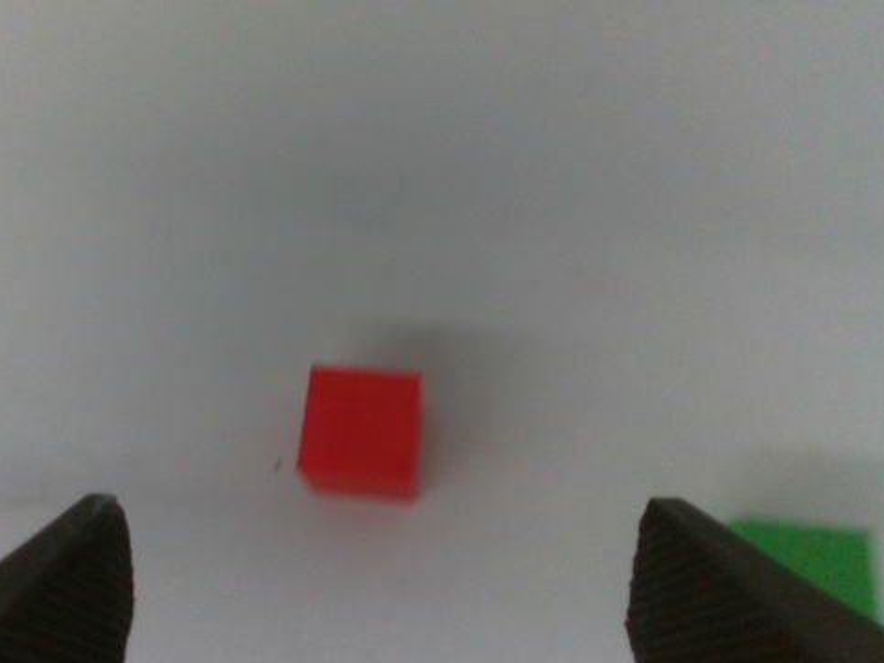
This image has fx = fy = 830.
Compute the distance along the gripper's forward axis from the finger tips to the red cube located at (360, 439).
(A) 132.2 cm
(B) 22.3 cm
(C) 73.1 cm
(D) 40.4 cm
B

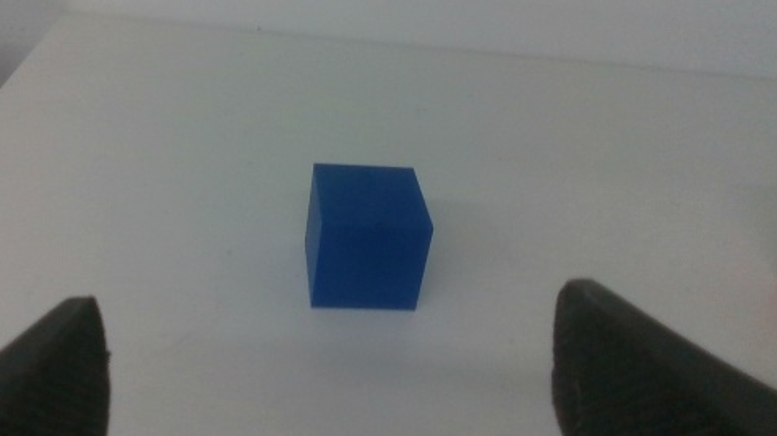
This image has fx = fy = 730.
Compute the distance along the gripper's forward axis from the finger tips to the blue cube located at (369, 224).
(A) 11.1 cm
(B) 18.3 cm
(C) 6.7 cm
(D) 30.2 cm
B

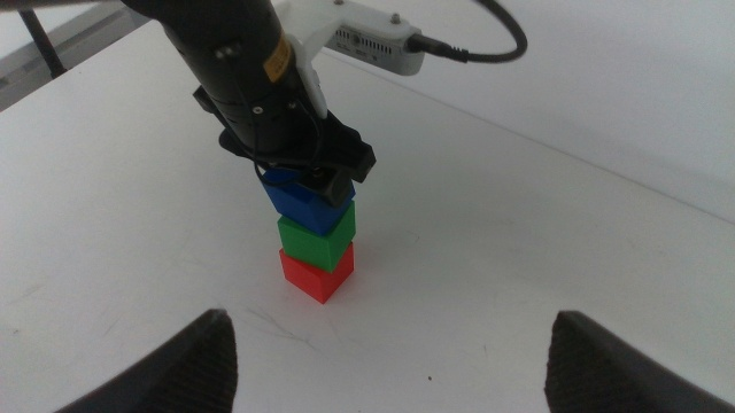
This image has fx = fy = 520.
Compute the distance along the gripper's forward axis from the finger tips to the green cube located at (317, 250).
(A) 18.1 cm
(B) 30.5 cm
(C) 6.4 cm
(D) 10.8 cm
B

